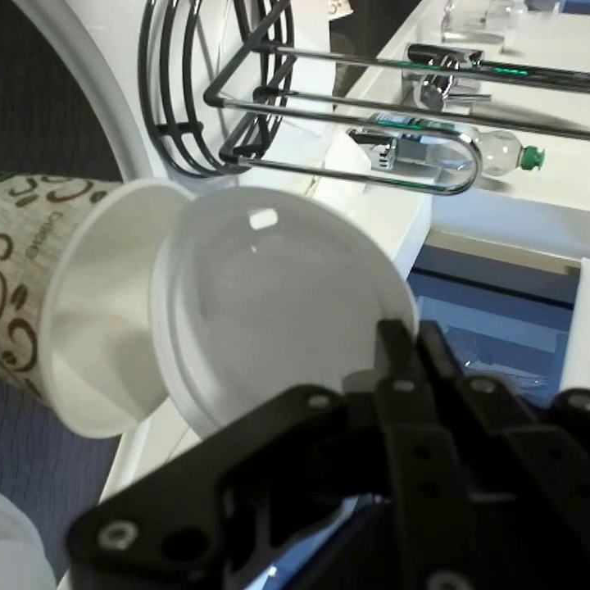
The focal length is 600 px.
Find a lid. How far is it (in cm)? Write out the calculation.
Pixel: (276, 283)
Opposite edges: (152, 333), (384, 254)
Size in the image = sqrt((384 - 152)**2 + (333 - 254)**2) = 245 px
Real size ~ 8.1 cm
Depth = focal length * real size / size in the image = 600 * 8.1 / 245 = 19.8 cm
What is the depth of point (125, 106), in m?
0.32
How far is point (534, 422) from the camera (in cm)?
11.2
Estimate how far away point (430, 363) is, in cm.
14.2
